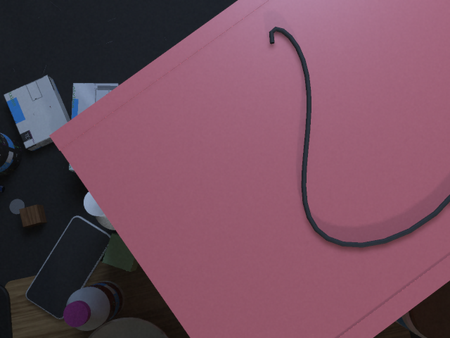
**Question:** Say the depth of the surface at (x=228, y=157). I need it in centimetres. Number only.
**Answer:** 42.6

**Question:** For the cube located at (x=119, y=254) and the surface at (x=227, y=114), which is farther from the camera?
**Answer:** cube located at (x=119, y=254)

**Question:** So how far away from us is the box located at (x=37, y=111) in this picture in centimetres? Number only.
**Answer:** 84.5

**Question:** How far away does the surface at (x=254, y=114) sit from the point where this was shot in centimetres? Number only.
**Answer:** 42.8

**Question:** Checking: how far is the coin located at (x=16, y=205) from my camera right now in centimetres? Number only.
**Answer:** 85.8

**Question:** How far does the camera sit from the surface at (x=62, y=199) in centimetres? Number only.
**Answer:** 85.8

